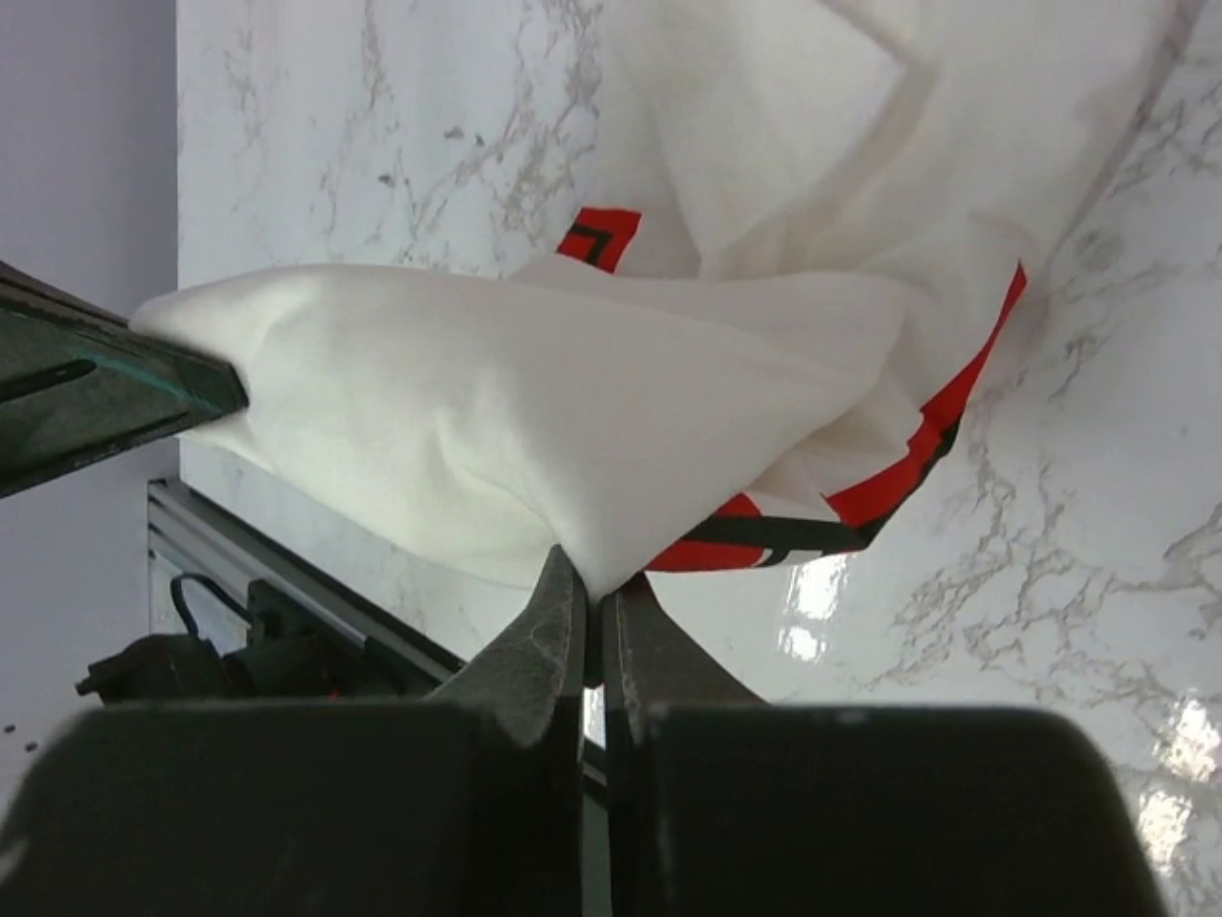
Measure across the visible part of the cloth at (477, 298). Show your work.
True span ≈ 26.6 cm
Endpoints: (163, 298), (1016, 298)
Span in the image = 1016 - 163 = 853 px
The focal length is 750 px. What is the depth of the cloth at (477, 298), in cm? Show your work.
Depth = focal length · true span / span in the image = 750 · 26.6 / 853 = 23.4 cm
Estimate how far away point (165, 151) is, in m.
0.630
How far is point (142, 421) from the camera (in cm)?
20.2
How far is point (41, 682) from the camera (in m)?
0.709
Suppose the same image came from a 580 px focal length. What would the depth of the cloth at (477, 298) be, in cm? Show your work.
Depth = focal length · true span / span in the image = 580 · 26.6 / 853 = 18.1 cm
